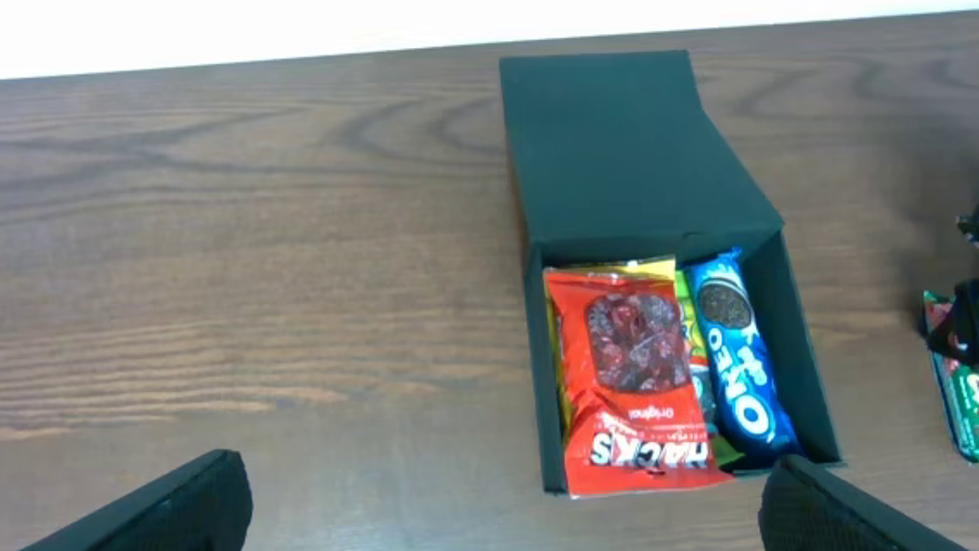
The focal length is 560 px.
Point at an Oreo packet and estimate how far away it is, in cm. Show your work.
Location: (757, 427)
Opposite edges: (705, 263), (767, 461)
Size in the image = √((767 - 705)² + (461 - 263)²) = 207 px
Real size ≈ 15.9 cm
Depth = focal length × real size / size in the image = 560 × 15.9 / 207 = 43.0 cm
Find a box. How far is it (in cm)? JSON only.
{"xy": [637, 189], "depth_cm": 46.2}
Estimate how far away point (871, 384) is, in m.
0.479
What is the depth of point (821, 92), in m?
0.581
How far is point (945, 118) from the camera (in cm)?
57.5
